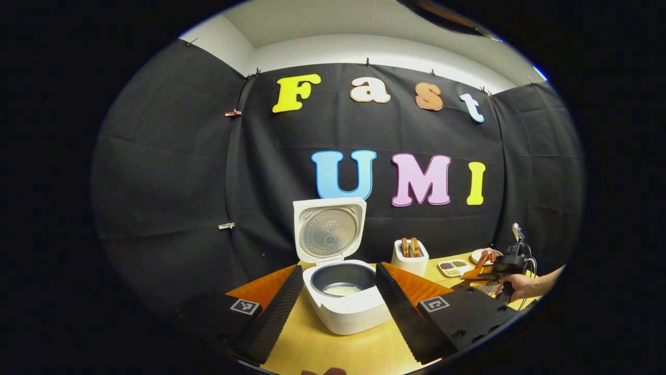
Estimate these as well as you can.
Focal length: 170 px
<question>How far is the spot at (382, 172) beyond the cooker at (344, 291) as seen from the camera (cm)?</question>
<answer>35.8 centimetres.</answer>
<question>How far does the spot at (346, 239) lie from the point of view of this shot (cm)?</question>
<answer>56.8 centimetres.</answer>
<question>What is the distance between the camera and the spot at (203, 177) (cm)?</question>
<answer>65.3 centimetres.</answer>
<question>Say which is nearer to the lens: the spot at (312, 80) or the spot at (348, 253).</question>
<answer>The spot at (348, 253).</answer>
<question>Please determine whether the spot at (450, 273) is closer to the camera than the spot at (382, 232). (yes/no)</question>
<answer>Yes.</answer>
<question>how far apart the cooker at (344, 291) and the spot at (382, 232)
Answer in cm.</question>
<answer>44.8 centimetres.</answer>
